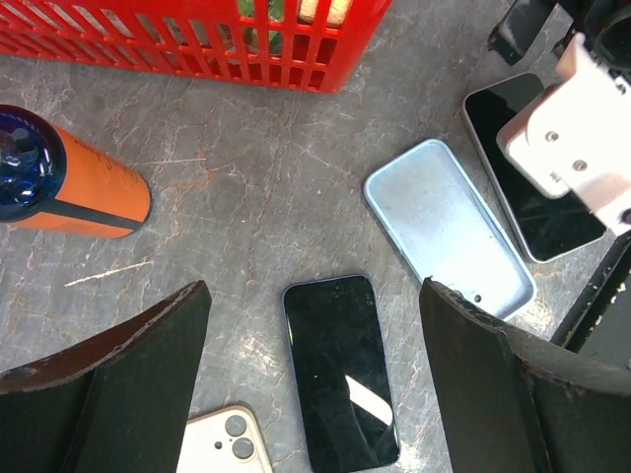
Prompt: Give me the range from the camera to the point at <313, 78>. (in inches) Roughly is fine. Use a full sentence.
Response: From the viewpoint of this photo, the point at <313, 78> is 12 in away.

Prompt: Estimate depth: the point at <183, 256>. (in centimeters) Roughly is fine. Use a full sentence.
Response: The point at <183, 256> is at a depth of 33 cm.

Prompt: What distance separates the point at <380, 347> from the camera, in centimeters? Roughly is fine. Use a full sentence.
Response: In this image, the depth of the point at <380, 347> is roughly 32 cm.

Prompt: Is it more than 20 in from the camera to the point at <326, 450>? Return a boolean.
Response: False

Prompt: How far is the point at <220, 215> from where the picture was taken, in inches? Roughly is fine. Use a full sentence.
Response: From the lens, the point at <220, 215> is about 13 in away.

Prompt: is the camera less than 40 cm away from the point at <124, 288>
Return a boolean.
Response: True

